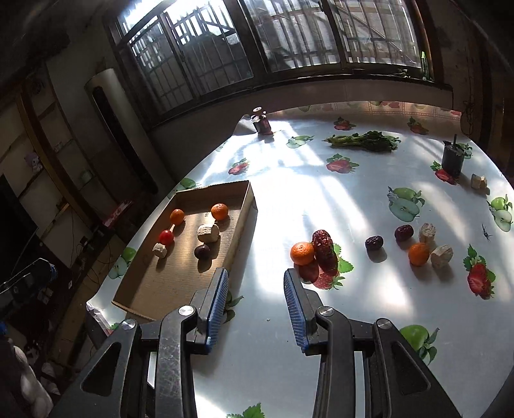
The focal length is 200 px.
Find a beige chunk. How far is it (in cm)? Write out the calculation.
Pixel: (208, 232)
Edge pixels: (197, 233), (219, 233)
Size in the image = 219 - 197 = 22 px
Physical size ≈ 3.8 cm
Distance from the camera = focal length × physical size / size in the image = 200 × 3.8 / 22 = 34.5 cm
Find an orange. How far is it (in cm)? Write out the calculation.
Pixel: (302, 251)
Edge pixels: (290, 253), (314, 253)
Size in the image = 314 - 290 = 24 px
Physical size ≈ 3.2 cm
Distance from the camera = focal length × physical size / size in the image = 200 × 3.2 / 24 = 26.7 cm
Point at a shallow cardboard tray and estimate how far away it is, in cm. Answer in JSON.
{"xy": [154, 286], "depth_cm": 31.1}
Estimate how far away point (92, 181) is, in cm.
142.6
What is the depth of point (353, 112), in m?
0.532
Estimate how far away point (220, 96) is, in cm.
140.2
